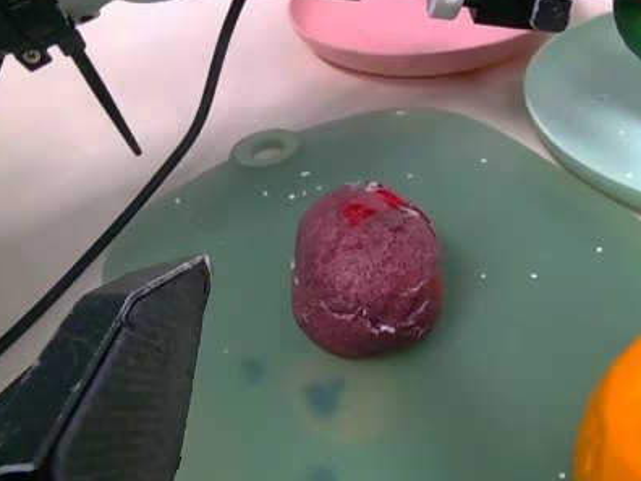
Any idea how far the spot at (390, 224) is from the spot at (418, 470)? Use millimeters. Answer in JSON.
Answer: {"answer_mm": 80}
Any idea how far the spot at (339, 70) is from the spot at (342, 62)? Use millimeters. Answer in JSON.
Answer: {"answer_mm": 11}
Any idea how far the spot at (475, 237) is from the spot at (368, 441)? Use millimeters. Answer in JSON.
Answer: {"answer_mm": 105}
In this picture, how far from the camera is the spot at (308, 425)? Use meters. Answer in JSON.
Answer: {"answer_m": 0.220}
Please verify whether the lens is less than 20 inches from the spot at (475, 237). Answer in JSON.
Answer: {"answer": true}
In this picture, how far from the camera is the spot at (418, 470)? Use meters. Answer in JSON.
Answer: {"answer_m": 0.199}
